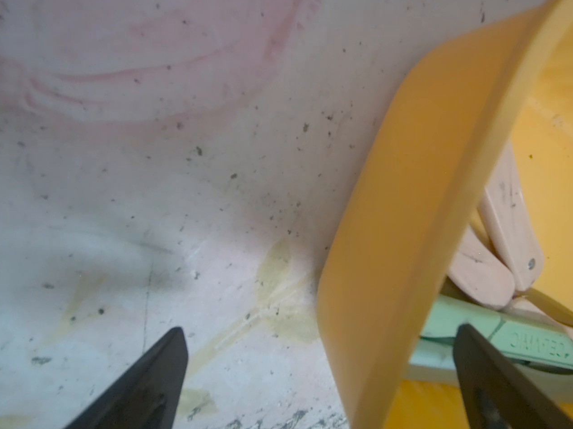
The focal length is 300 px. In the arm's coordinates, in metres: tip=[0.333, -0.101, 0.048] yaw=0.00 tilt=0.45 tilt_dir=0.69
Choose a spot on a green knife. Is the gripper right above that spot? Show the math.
Green knife: at (536, 342)
Spot straight below the gripper: (295, 290)
Error right in the image ≈ 0.119 m
Error up in the image ≈ -0.040 m
Image right, in the arm's axes = (cos(yaw), sin(yaw)) = (cos(0.00), sin(0.00)) = (1.000, 0.000)
Image up, in the arm's axes = (-sin(yaw), cos(yaw)) = (0.000, 1.000)
Move = error right · image right + error up · image up = 0.119 · (1.000, 0.000) + (-0.040) · (0.000, 1.000) = (0.119, -0.040) m
Goal = tip + move = (0.333, -0.101) + (0.119, -0.040) = (0.452, -0.141) m
Length of the move = √(0.119² + (-0.040)²) = 0.126 m
Lined up (within 0.02 m)? 0.126 ≥ 0.02, so no
